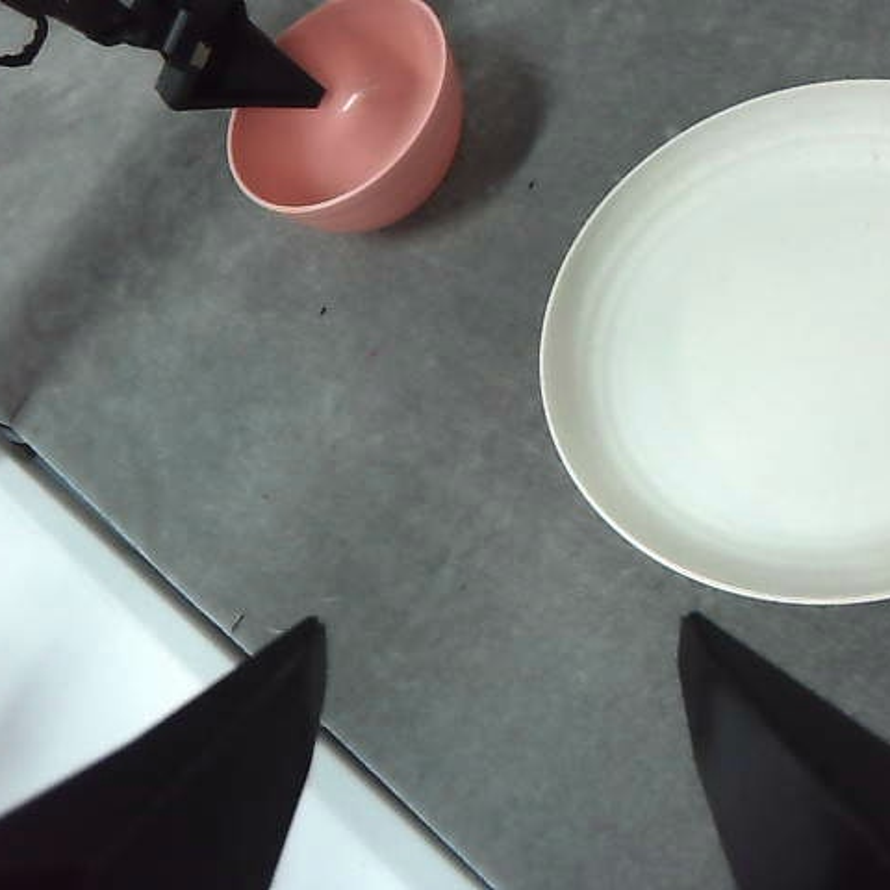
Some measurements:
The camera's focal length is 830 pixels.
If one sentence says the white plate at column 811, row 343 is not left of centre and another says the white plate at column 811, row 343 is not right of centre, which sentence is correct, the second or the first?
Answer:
the first
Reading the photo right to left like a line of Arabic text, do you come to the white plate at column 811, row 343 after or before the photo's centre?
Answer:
before
